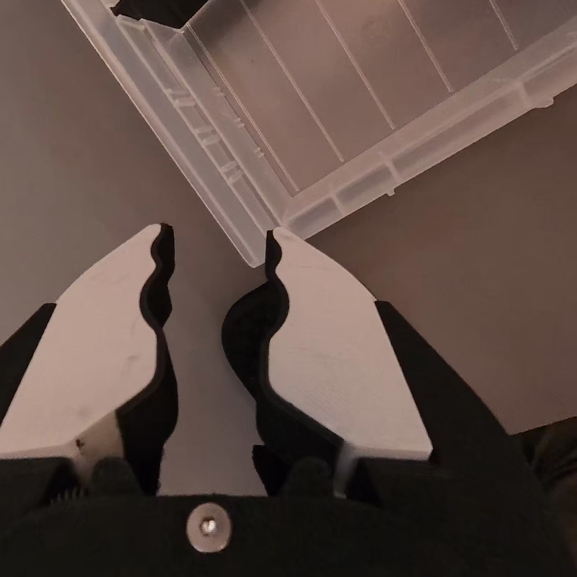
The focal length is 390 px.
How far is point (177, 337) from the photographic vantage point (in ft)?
1.09

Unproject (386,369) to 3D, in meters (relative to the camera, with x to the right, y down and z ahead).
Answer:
(0.018, 0.016, 0.083)

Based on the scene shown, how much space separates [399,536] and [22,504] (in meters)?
0.05

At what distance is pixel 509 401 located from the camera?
32.1 cm

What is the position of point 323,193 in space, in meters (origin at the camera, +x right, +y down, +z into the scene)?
(0.018, -0.056, 0.229)

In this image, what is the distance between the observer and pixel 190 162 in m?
0.17

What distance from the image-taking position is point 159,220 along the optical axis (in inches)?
11.26

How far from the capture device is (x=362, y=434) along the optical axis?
0.07 m

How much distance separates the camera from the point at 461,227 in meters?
0.27

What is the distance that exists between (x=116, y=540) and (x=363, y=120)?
0.819ft

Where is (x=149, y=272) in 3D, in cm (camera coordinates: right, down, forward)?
(-3.7, -0.4, 9.7)

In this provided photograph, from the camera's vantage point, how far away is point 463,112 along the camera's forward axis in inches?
7.84

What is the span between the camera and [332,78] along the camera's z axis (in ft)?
0.78

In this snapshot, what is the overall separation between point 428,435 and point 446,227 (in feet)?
0.73

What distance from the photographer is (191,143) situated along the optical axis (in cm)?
17.6

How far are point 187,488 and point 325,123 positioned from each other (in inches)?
14.95
